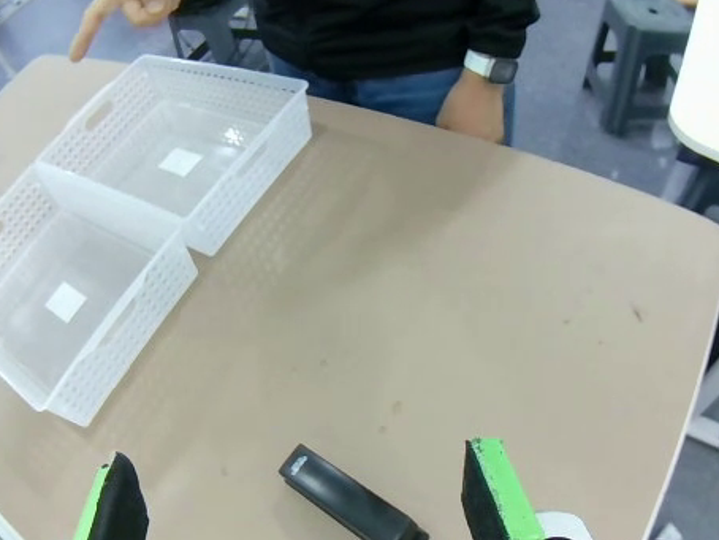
Operator: Depth check: which is nearer the camera, the surface at (136, 452) or the surface at (2, 333)?
Robot: The closer one is the surface at (136, 452).
Operator: How far off is the surface at (106, 358) from the surface at (136, 452)?
Robot: 8.8 cm or so.
Operator: For this photo, is the surface at (384, 270) or the surface at (219, 521) closer to the camera?
Robot: The surface at (219, 521), I think.
